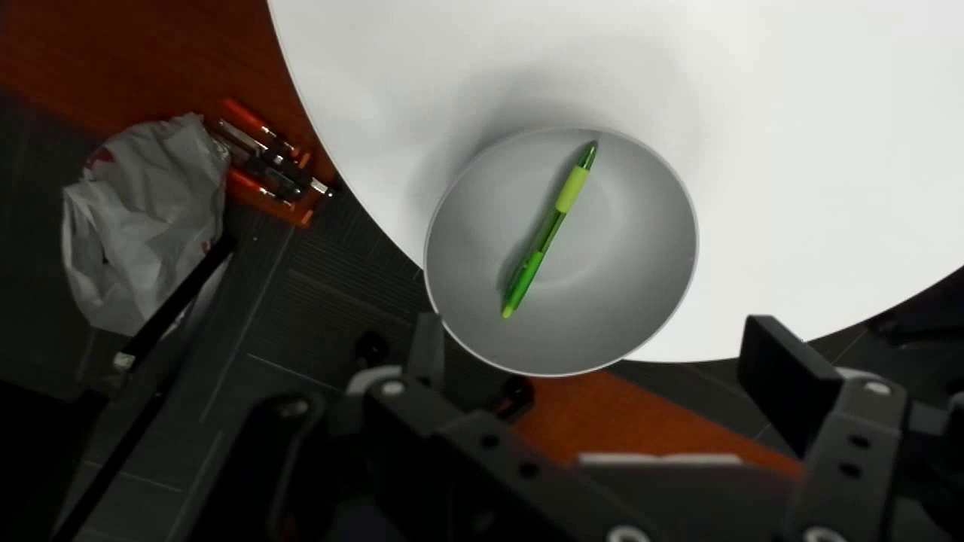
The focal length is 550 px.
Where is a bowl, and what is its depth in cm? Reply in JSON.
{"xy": [626, 294], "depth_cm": 38.9}
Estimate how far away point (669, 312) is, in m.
0.355
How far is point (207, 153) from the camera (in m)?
1.014
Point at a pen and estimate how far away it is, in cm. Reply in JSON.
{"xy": [549, 229], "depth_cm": 36.8}
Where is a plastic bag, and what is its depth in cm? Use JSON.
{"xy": [144, 226], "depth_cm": 86.8}
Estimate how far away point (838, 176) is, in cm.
39.9
